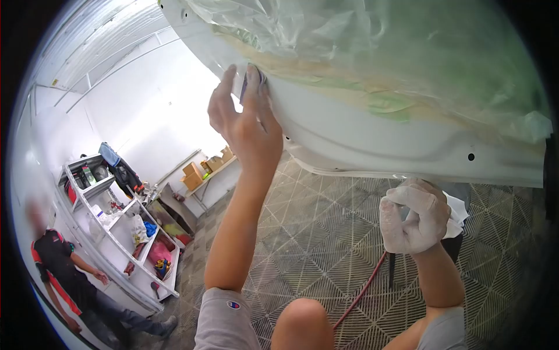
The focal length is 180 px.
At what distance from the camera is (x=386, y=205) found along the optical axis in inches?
5.81

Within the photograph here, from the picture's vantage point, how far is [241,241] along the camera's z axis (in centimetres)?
25.9

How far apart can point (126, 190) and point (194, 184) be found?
1056mm

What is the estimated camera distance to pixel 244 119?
0.652ft

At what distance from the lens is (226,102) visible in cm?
19.7

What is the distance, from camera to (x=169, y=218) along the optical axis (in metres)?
1.862

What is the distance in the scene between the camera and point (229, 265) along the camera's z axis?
0.259 meters

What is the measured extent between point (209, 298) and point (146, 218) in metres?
2.417

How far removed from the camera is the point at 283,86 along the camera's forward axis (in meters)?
0.193

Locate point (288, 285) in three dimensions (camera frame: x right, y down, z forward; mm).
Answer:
(7, 620, 904)

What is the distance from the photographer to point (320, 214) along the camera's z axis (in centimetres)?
127.0

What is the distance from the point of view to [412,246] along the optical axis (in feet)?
0.474

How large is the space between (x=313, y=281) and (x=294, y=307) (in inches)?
23.04

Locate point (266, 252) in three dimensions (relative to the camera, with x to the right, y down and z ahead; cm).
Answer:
(-14.7, 53.3, 121.4)

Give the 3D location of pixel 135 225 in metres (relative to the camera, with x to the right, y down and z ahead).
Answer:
(-1.656, 0.508, 1.382)
